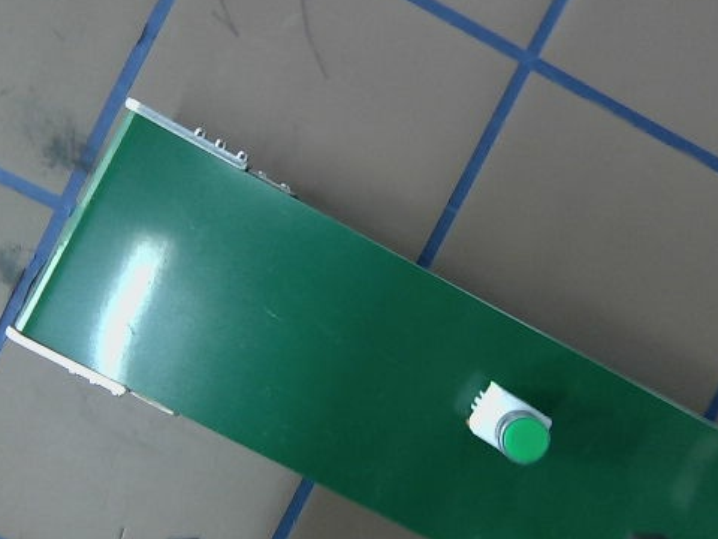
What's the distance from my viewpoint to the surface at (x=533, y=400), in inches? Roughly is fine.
About 17 inches.
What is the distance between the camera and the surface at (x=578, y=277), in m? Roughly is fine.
0.50 meters or so.
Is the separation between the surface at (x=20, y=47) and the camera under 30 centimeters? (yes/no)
no
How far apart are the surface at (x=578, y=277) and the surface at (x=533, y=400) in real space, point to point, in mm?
Estimated: 116 millimeters.
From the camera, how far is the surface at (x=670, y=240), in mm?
Looks like 506 millimeters.
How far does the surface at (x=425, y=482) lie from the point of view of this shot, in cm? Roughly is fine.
It's 43 centimeters away.
